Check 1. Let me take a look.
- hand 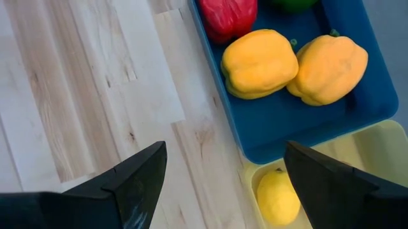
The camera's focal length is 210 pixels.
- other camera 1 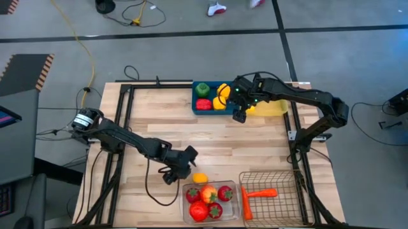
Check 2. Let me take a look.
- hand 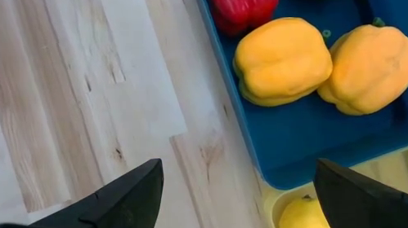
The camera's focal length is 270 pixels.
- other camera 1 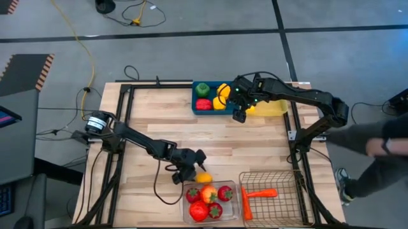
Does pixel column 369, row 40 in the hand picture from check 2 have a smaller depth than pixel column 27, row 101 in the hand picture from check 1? yes
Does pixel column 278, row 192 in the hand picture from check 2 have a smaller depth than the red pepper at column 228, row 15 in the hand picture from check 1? no
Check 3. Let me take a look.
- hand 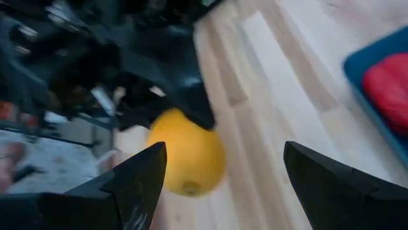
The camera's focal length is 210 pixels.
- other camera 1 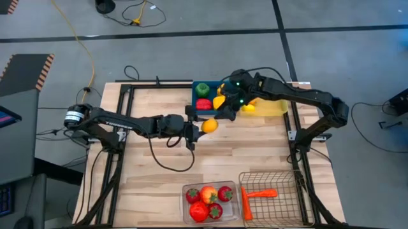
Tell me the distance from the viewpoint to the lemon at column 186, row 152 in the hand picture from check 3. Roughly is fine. 5in
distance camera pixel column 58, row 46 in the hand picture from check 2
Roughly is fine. 11in
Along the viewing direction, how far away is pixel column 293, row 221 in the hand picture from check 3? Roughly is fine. 11in
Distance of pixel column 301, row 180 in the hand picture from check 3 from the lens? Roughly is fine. 4in
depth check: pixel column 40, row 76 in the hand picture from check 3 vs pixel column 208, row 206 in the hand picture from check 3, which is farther pixel column 208, row 206 in the hand picture from check 3
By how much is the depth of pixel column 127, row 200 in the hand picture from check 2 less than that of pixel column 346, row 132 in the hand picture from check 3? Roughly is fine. 8in
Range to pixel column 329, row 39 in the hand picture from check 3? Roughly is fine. 13in
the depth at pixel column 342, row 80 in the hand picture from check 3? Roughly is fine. 12in
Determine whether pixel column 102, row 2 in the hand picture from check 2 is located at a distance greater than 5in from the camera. yes
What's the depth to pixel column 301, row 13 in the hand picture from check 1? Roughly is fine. 12in
